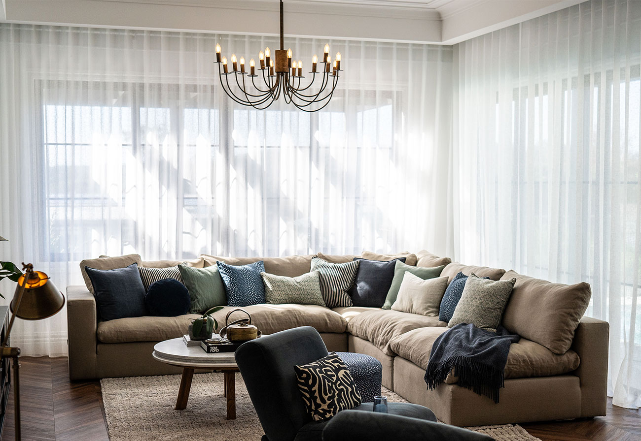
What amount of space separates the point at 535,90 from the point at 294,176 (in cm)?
229

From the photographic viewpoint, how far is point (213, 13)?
18.5 feet

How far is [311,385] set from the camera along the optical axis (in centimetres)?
273

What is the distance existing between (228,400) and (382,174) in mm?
3159

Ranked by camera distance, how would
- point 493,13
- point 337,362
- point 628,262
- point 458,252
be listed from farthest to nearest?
point 458,252
point 493,13
point 628,262
point 337,362

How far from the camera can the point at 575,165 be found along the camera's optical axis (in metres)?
4.82

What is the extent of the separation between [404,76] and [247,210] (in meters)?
2.04

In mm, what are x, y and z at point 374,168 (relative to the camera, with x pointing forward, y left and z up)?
(6359, -531, 511)

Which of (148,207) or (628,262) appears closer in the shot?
(628,262)

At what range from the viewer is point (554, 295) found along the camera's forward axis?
4008 millimetres

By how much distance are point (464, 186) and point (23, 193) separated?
400cm

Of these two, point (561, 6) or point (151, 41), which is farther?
point (151, 41)

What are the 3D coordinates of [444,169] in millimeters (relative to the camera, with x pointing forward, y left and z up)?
(6527, -1246, 520)

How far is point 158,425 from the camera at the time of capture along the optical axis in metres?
3.76

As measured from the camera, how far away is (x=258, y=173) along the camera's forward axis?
6086mm

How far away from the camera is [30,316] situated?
2213 mm

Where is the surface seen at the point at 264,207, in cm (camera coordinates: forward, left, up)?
(611, 53, 12)

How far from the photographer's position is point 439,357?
3881 millimetres

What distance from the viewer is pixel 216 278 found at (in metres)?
5.36

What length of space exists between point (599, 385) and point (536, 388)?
450 millimetres

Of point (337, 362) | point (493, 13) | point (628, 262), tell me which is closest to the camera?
point (337, 362)

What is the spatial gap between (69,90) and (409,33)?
3126 mm
